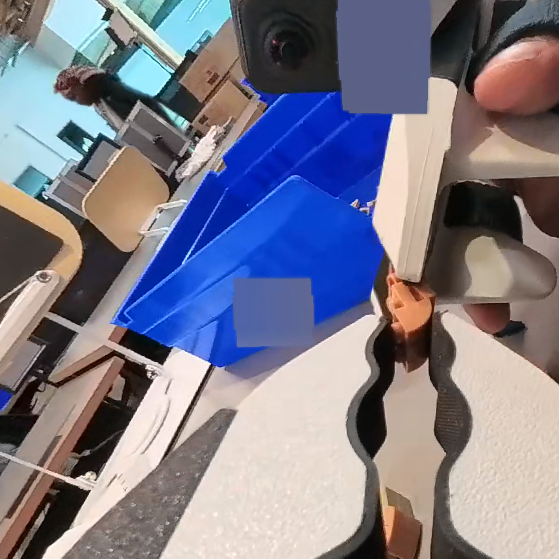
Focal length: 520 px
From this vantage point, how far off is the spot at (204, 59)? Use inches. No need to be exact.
112 inches
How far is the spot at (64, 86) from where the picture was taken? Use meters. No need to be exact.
3.08 meters
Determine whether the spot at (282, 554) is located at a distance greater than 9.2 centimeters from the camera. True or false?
false
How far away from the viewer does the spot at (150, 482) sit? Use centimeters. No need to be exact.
8 centimeters
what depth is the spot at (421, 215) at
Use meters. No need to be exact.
0.13 meters
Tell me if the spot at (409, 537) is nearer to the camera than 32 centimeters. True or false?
true
